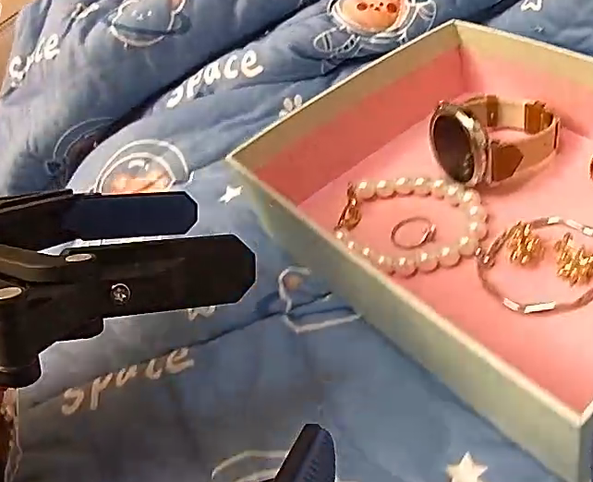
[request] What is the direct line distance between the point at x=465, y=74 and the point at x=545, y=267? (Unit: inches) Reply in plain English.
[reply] A string stretched from the point at x=465, y=74 to the point at x=545, y=267 would measure 5.8 inches.
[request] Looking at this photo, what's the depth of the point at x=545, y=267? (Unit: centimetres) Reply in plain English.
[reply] From the lens, the point at x=545, y=267 is about 21.1 centimetres away.
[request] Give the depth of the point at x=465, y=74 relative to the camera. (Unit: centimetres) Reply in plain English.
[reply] The depth of the point at x=465, y=74 is 31.1 centimetres.
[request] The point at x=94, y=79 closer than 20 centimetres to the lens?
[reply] No.
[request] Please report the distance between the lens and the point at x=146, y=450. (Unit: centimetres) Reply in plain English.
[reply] In camera coordinates, the point at x=146, y=450 has a depth of 22.0 centimetres.
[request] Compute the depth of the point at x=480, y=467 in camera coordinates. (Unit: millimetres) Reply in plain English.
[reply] The distance between the lens and the point at x=480, y=467 is 164 millimetres.
